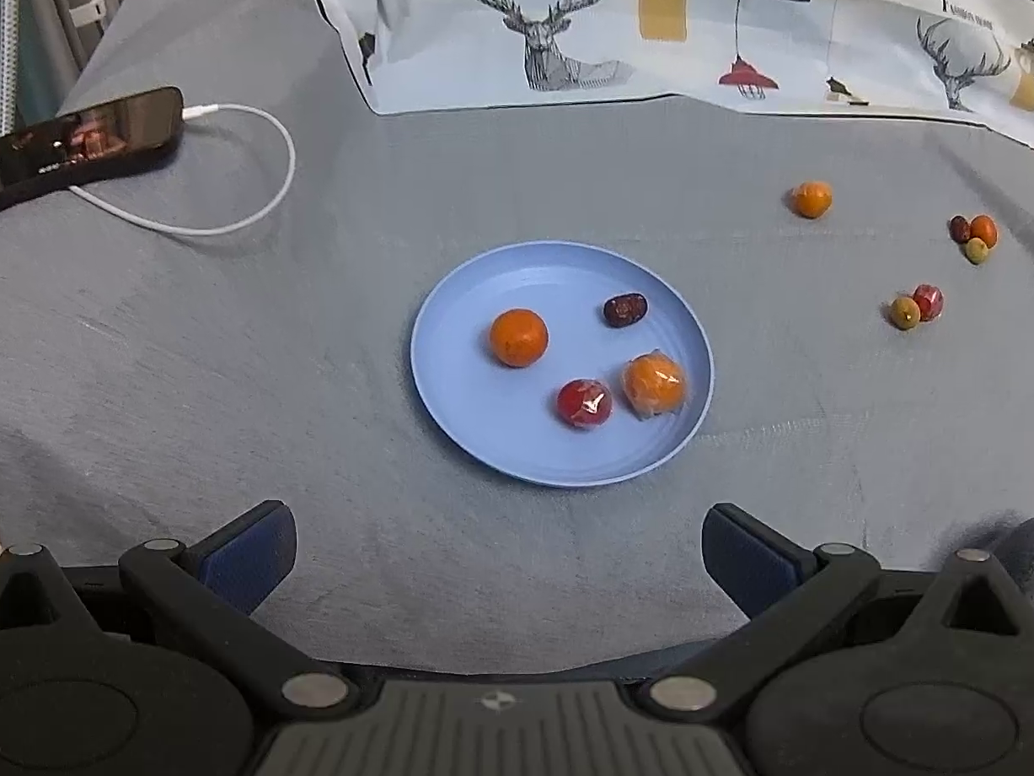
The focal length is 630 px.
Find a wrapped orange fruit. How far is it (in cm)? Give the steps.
Location: (655, 385)
Edges: (623, 390), (685, 378)
Apparent size = √((685 − 623)² + (390 − 378)²) = 63 px
Real size ≈ 4.0 cm
Depth = focal length × real size / apparent size = 630 × 4.0 / 63 = 40.0 cm
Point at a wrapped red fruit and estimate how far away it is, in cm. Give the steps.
Location: (583, 403)
Edges: (554, 404), (613, 404)
Apparent size = 613 − 554 = 59 px
Real size ≈ 3.6 cm
Depth = focal length × real size / apparent size = 630 × 3.6 / 59 = 38.4 cm
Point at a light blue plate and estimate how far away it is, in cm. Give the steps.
Location: (472, 435)
Edges: (409, 364), (714, 364)
Apparent size = 714 − 409 = 305 px
Real size ≈ 20.0 cm
Depth = focal length × real size / apparent size = 630 × 20.0 / 305 = 41.3 cm
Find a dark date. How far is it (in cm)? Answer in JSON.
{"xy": [624, 310], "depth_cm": 43.5}
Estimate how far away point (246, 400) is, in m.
0.303
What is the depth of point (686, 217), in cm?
52.7
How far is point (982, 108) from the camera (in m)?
0.678
